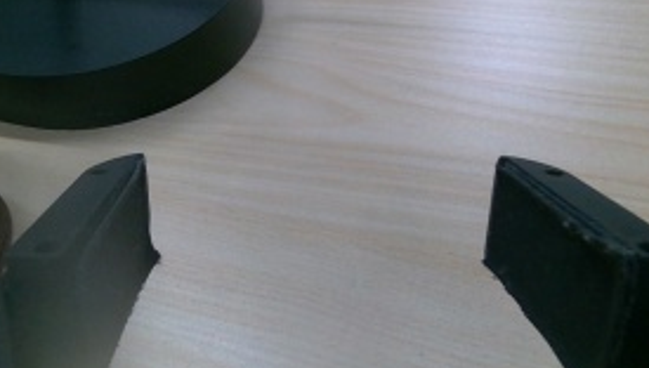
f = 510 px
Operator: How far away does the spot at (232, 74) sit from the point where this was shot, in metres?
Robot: 0.219 m
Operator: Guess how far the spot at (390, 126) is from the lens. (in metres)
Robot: 0.201 m
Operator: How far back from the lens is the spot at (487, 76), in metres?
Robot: 0.217 m
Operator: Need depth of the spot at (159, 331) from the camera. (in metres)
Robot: 0.150 m
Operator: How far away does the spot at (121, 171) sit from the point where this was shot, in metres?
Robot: 0.090 m
